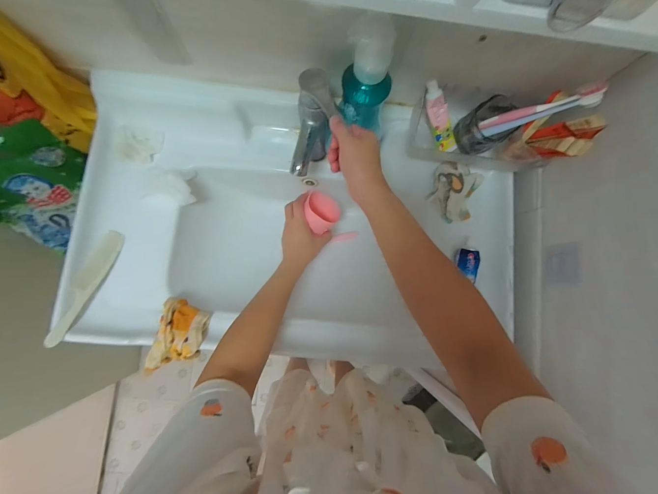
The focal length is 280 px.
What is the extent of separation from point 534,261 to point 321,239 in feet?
1.29

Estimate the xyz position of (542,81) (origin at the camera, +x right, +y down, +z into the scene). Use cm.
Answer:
(33.1, -25.5, 43.8)

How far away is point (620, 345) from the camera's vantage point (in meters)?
0.38

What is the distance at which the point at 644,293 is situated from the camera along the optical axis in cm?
35.5

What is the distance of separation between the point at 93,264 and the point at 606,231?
2.704 ft

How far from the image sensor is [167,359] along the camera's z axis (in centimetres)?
49.4

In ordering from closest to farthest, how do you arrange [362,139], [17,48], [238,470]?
1. [238,470]
2. [362,139]
3. [17,48]

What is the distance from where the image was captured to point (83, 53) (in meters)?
0.49

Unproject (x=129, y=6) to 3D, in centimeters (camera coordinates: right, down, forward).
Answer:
(-27.0, -32.7, 38.5)

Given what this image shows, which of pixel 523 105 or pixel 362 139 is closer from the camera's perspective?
pixel 362 139

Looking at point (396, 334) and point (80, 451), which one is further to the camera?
point (80, 451)

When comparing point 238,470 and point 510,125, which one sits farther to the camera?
point 510,125

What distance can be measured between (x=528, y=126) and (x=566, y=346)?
14.11 inches

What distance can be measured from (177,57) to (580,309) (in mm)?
751

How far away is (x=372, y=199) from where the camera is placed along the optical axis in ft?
1.15

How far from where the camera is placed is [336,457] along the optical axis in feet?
0.97

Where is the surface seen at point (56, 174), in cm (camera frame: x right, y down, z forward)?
(-58.0, -15.3, 60.4)

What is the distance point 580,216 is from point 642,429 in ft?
0.95

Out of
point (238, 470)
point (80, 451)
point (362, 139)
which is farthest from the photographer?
point (80, 451)

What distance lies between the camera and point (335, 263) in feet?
2.05

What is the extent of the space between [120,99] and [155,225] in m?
0.24

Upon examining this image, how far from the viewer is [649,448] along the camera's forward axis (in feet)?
1.10

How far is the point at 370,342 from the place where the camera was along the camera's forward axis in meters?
0.59
